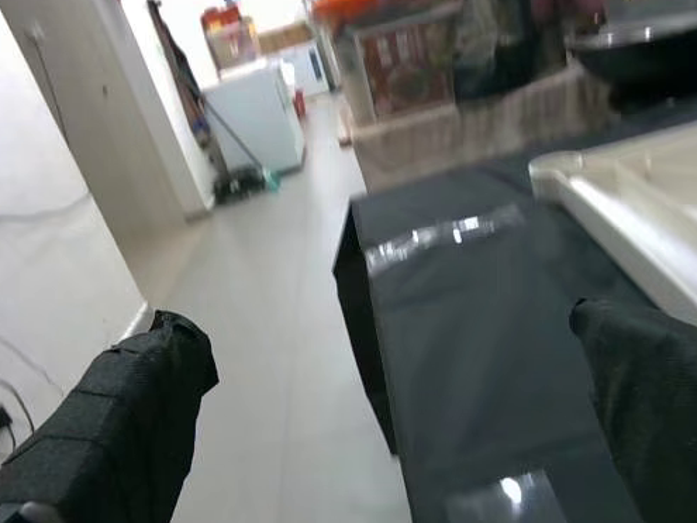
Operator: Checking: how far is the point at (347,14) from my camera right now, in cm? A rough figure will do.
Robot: 122 cm
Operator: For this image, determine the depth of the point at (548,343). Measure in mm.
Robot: 398 mm
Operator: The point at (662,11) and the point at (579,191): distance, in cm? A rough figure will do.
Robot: 56 cm
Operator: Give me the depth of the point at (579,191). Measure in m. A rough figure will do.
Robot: 0.56 m
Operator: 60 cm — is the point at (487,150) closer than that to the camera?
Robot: no
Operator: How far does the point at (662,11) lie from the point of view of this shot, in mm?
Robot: 916 mm
